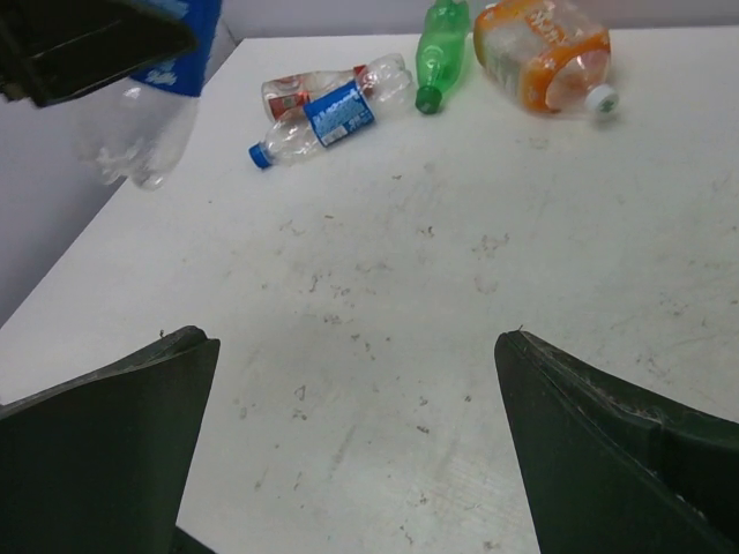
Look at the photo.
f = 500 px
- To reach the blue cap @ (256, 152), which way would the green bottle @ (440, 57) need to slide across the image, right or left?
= left
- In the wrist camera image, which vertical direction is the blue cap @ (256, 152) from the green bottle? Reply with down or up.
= down
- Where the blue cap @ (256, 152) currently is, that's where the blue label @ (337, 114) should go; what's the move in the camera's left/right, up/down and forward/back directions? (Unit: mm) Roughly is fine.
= left 108; down 40; forward 32
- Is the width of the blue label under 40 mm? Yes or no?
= no
